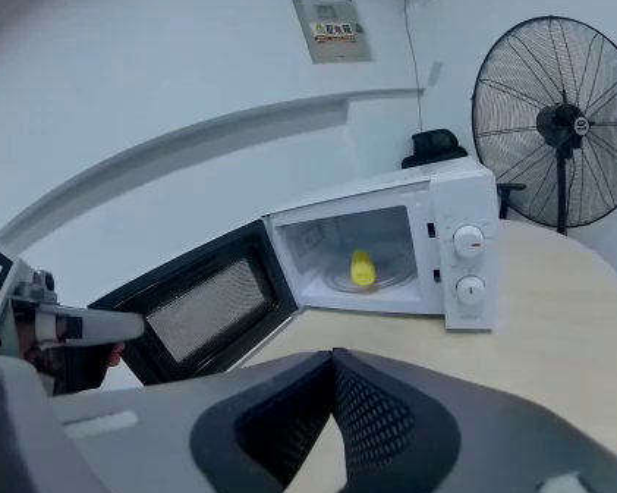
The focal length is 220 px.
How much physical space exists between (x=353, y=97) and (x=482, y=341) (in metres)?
1.405

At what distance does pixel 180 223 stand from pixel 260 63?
0.946 m

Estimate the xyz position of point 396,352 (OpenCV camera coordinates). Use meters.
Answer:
(0.142, 0.177, 0.325)

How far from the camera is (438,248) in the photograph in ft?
0.973

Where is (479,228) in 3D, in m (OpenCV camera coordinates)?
(0.211, -0.023, 0.224)

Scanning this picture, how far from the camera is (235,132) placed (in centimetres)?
113.3

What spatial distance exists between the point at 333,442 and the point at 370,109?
1.543 meters

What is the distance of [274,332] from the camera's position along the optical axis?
0.494 meters

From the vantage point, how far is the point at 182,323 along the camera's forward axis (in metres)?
0.368

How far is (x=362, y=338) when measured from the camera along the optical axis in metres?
0.386

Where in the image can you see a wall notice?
[330, 28]

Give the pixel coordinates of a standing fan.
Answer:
[560, 118]

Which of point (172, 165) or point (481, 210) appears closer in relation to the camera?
point (481, 210)

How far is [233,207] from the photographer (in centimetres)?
121.3

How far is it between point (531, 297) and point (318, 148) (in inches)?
50.06

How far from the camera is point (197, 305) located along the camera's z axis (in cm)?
38.8

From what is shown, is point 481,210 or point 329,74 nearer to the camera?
point 481,210

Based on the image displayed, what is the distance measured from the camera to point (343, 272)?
55.7 centimetres

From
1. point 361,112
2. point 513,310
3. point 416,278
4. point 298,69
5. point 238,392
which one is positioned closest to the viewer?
point 238,392
